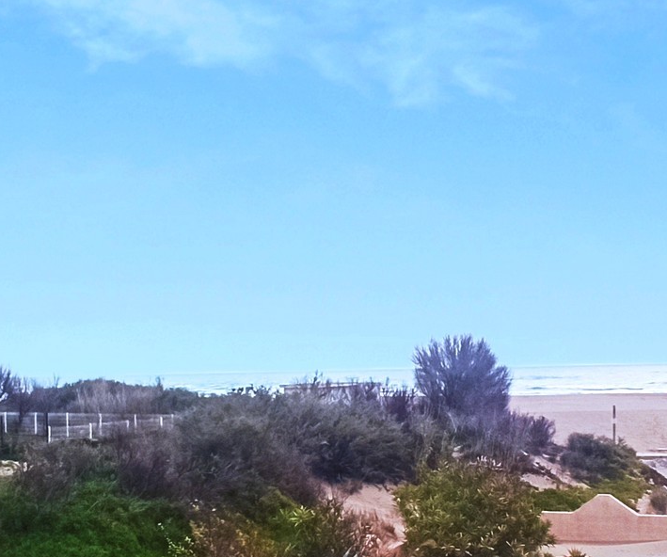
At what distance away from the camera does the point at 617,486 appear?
24.5 meters

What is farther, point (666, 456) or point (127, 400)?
point (666, 456)

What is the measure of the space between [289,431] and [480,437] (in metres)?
6.38

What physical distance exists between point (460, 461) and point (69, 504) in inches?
332

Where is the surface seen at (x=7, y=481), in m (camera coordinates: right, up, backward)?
(-3.84, -2.39, -11.79)

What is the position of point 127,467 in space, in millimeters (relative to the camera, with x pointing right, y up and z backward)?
(-2726, -2498, -13227)

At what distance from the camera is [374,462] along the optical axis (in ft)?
68.3

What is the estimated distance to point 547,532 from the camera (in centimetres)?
1512

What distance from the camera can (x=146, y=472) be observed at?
43.4 feet

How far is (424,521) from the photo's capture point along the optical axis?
47.4ft

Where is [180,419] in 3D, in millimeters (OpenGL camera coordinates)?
(-2953, -2712, -19227)

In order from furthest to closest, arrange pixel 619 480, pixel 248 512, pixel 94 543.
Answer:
pixel 619 480 > pixel 248 512 > pixel 94 543

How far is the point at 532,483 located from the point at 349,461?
543 centimetres

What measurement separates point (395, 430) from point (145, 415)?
250 inches

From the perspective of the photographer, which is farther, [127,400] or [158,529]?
[127,400]

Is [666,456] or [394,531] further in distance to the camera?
[666,456]

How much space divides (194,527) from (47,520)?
1664 mm

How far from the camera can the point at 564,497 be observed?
2125 centimetres

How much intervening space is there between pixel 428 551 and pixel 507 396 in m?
15.2

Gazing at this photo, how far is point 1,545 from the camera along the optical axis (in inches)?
411

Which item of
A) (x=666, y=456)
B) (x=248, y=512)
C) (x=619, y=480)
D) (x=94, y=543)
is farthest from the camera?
(x=666, y=456)

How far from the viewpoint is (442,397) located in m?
27.9

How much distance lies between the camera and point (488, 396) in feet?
92.3
